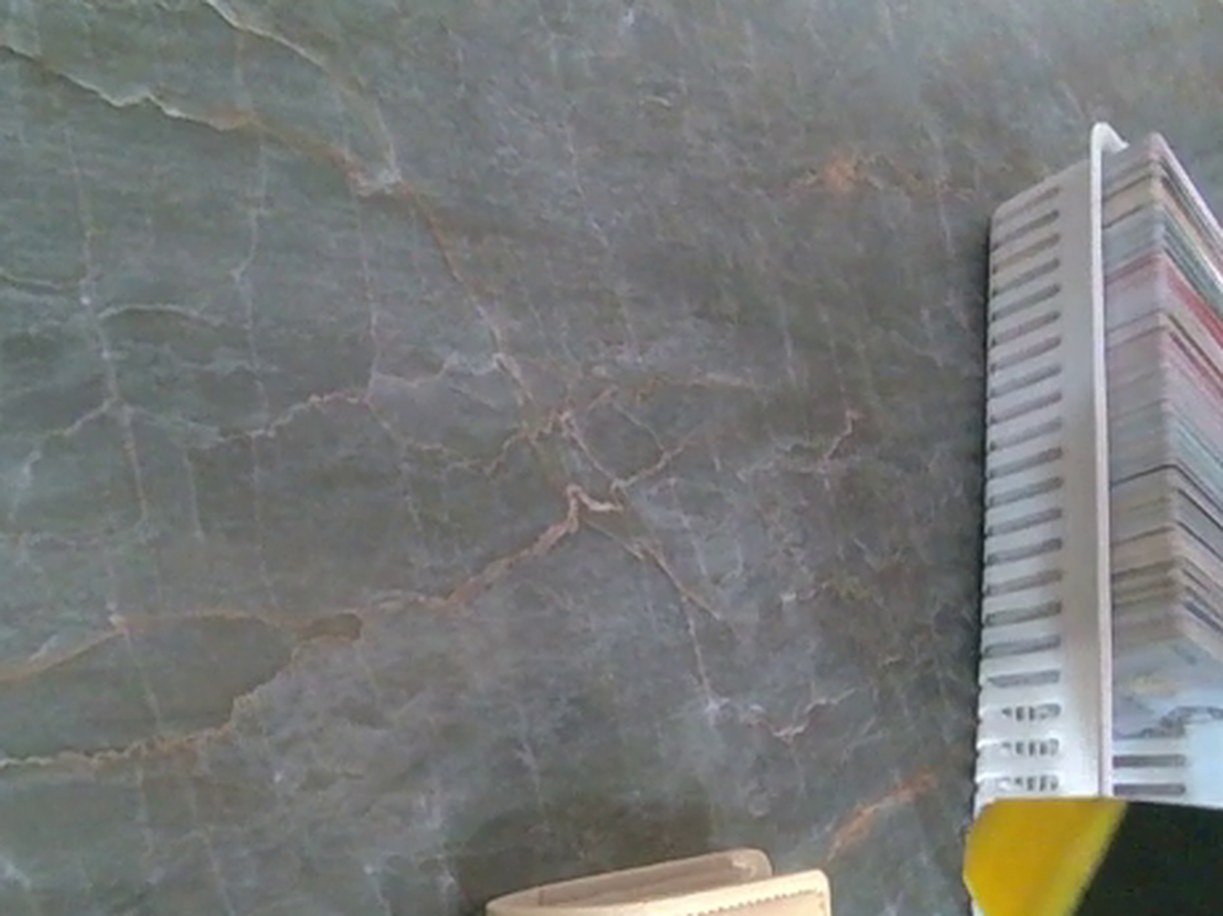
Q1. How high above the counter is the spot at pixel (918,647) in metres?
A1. 0.000

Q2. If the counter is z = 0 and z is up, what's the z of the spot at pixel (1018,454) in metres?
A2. 0.015

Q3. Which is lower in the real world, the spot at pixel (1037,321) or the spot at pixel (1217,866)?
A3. spot at pixel (1037,321)

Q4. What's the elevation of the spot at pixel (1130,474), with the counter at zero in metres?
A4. 0.046

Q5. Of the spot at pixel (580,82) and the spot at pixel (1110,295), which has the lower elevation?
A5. spot at pixel (580,82)

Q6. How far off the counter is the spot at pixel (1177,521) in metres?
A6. 0.056

